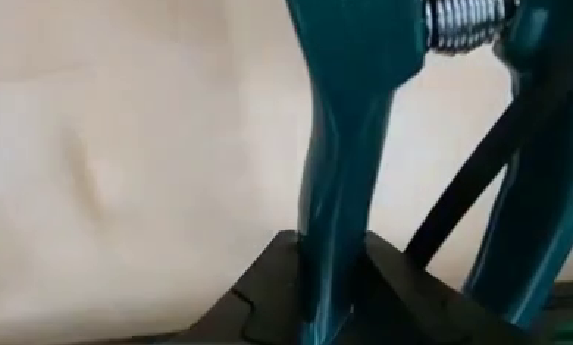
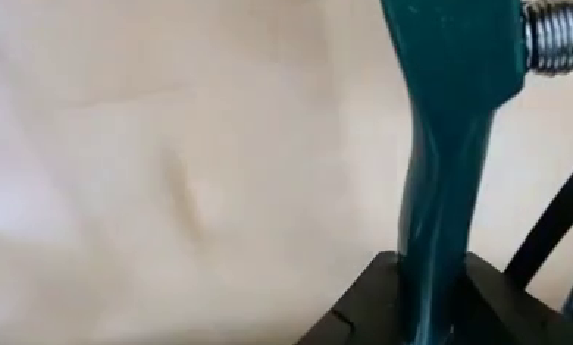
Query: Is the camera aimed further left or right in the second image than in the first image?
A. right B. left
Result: B
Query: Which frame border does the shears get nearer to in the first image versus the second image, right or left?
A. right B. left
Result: B
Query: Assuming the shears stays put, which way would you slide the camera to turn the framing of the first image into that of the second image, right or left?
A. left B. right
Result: A
